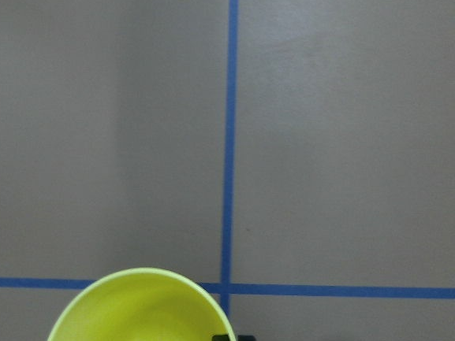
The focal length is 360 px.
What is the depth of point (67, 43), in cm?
40.7
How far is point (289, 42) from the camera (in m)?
0.385
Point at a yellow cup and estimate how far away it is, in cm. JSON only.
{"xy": [136, 308], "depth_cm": 20.5}
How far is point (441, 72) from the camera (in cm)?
36.7
